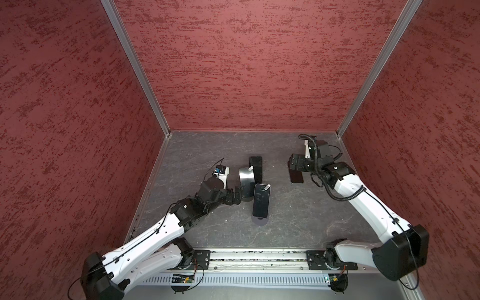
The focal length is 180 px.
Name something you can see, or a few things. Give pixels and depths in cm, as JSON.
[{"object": "purple phone stand", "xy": [260, 221], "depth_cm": 86.0}, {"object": "black phone on rear stand", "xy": [257, 162], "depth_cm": 93.8}, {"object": "silver-backed phone on black stand", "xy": [246, 177], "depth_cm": 89.1}]
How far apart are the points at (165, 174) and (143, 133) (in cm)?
25.2
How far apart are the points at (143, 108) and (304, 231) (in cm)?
104.2
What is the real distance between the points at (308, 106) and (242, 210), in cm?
72.3
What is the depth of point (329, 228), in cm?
84.6
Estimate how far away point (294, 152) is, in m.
1.131
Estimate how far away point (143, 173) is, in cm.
100.7
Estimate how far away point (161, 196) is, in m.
0.940
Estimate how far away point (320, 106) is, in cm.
110.2
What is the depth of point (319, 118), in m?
1.183
